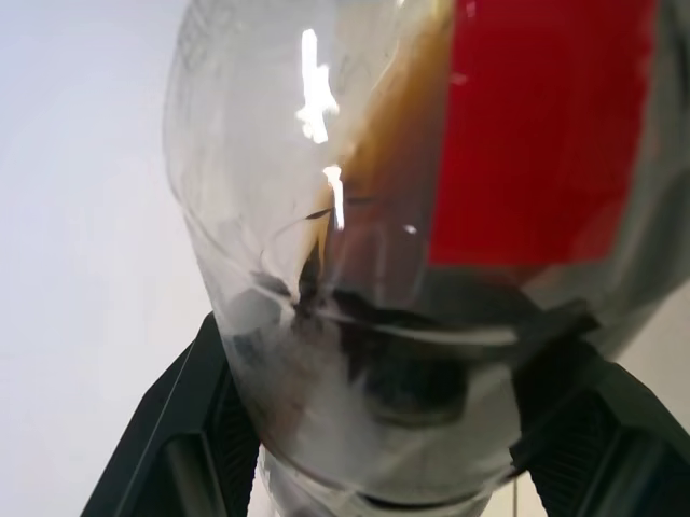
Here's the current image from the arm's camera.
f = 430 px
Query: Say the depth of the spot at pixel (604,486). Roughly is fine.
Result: 3 inches
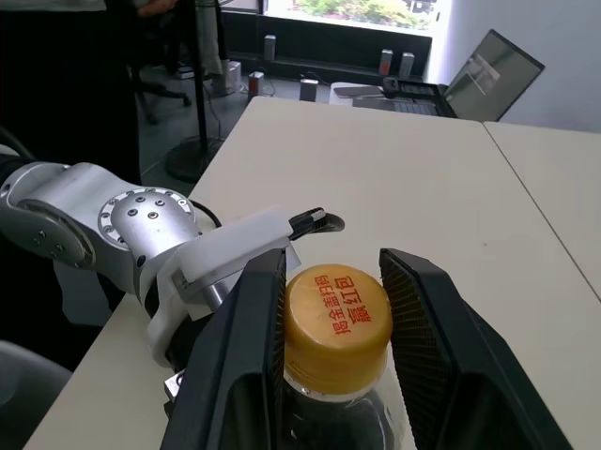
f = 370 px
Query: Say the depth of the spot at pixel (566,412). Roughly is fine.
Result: 10 inches
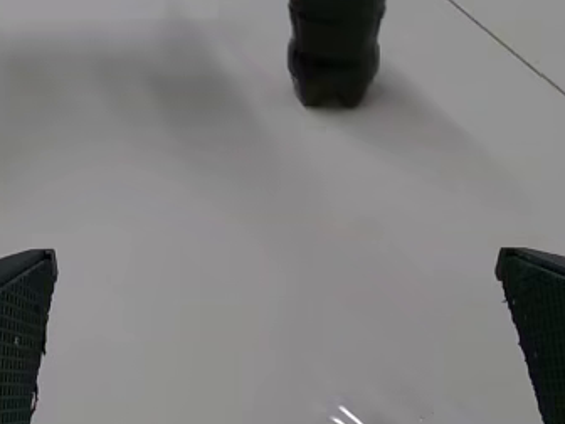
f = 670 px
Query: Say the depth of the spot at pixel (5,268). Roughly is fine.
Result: 3 inches
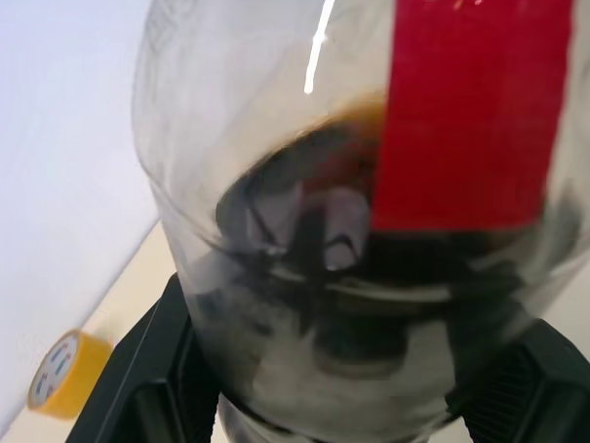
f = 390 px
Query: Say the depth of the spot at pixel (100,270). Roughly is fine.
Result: 23 inches
